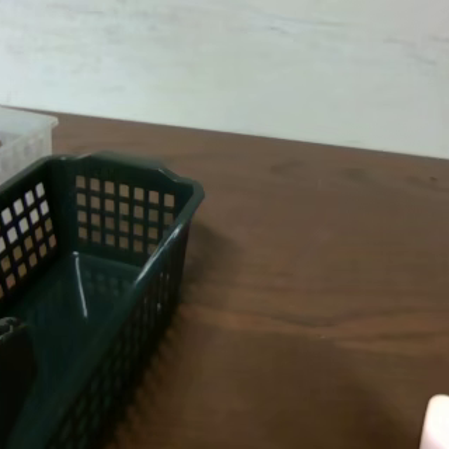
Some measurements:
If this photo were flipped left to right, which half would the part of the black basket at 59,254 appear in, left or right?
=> right
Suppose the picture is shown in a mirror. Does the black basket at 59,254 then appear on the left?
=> no
